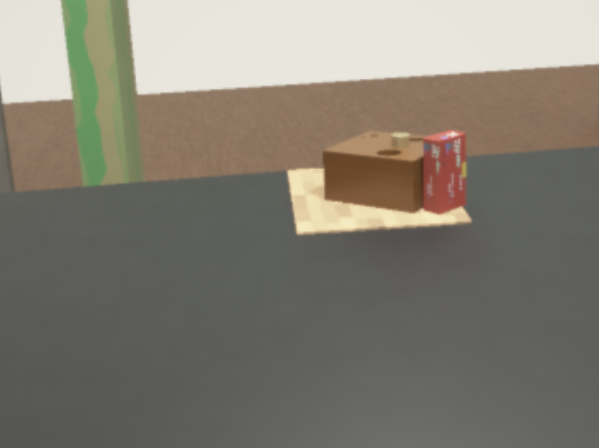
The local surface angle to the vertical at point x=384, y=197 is 0°.
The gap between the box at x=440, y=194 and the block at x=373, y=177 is 0.6 centimetres.
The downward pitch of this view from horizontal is 19°.
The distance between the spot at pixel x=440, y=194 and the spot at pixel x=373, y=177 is 8.8 centimetres.
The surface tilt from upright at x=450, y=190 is 0°.
